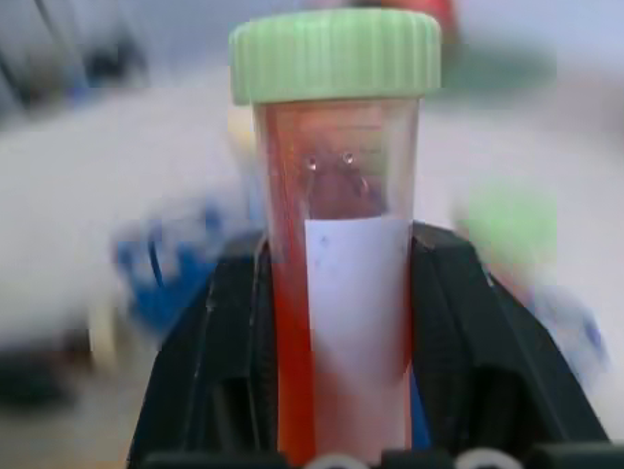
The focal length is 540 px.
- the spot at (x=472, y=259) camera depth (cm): 8.4
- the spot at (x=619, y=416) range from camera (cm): 24.7
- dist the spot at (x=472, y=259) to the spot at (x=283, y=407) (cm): 4.2
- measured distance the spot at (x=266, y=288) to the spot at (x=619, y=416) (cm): 22.9
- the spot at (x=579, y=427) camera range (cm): 6.7
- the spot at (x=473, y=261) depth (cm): 8.3
